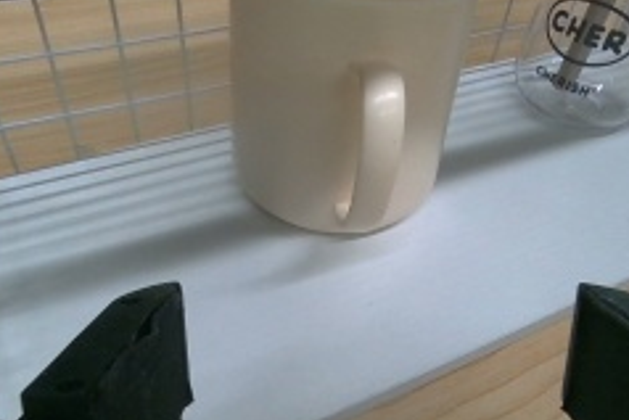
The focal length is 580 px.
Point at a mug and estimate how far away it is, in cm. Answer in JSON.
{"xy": [350, 38], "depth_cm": 16.2}
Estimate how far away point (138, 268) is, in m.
0.21
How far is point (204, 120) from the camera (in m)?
0.29
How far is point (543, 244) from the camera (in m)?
0.23
